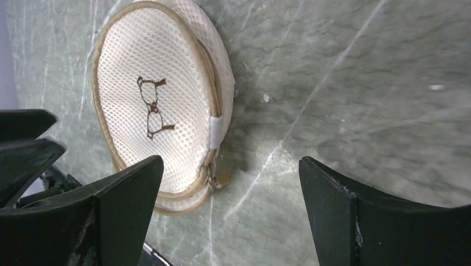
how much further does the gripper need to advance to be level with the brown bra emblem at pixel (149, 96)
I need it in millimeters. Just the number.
75
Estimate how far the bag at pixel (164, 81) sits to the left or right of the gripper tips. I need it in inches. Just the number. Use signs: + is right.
-2.2
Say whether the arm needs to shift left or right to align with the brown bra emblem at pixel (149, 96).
left
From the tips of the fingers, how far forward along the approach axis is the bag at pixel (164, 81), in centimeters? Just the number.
7.2
